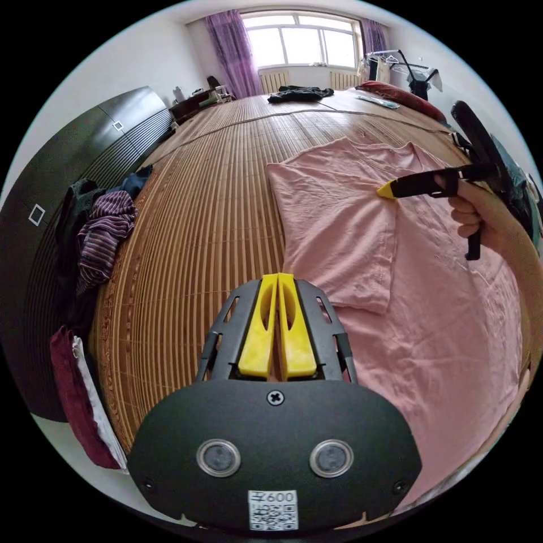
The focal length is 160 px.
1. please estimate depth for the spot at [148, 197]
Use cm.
37.1
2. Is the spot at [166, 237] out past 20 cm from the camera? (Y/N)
Y.
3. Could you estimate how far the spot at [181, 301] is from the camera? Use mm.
226
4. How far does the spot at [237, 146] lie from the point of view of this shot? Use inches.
14.8
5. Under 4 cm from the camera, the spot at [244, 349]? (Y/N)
N.
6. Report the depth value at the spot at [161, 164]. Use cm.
46.6
